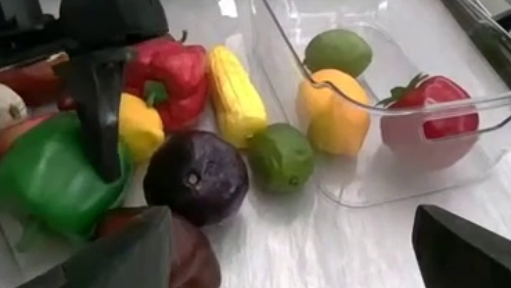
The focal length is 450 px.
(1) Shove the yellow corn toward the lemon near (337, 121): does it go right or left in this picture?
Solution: Right
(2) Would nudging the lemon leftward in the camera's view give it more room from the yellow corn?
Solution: No
